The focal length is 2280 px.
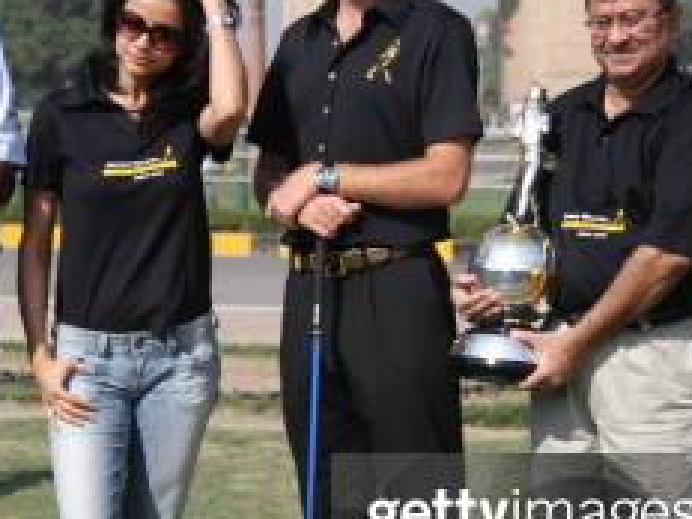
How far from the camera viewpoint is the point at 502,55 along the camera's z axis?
186 feet

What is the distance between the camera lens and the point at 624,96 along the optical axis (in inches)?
222

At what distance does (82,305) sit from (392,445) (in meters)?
0.87

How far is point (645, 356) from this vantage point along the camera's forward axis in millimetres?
5553

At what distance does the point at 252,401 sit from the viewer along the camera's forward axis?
1249 centimetres

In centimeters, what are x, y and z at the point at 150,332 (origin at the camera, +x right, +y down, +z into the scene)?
(-48, 18, 559)

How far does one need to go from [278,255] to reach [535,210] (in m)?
19.8

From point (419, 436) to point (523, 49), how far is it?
1921 inches

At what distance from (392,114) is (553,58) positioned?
47348 millimetres

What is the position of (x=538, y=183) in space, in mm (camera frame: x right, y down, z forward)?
(479, -189, 5768)

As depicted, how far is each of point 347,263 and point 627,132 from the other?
76 centimetres

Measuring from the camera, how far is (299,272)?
5.89 metres

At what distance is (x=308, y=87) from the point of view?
5.82m

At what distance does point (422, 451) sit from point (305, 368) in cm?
37

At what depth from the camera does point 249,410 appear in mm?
12335

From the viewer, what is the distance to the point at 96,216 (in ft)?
18.3

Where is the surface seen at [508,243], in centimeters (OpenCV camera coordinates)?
(39, -4, 552)

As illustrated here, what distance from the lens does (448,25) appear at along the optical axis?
5.73 m
